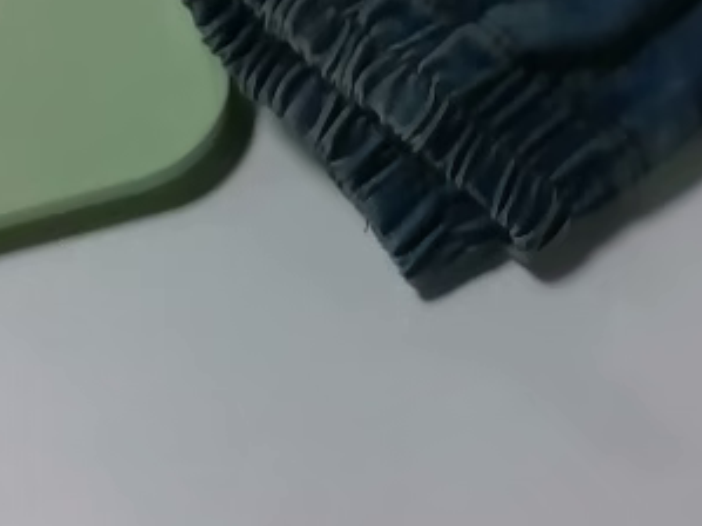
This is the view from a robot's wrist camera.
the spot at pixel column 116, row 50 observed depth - 41.9 centimeters
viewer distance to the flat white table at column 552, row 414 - 36.7 centimeters
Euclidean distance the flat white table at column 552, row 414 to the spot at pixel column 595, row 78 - 9.3 centimeters
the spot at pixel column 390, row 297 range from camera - 38.3 centimeters
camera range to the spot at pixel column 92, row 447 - 36.5 centimeters
